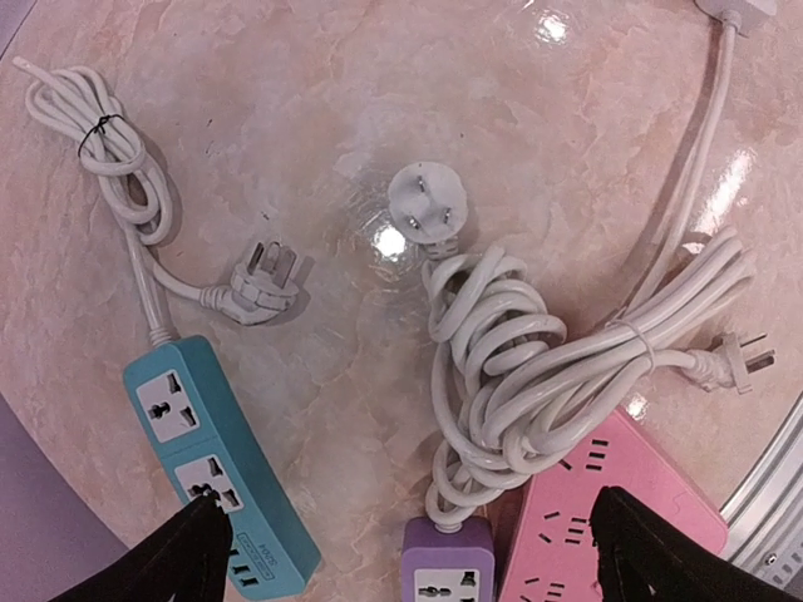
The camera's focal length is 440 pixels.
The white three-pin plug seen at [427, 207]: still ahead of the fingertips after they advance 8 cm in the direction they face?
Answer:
yep
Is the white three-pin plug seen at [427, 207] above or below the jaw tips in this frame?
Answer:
above
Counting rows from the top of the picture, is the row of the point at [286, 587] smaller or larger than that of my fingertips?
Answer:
larger
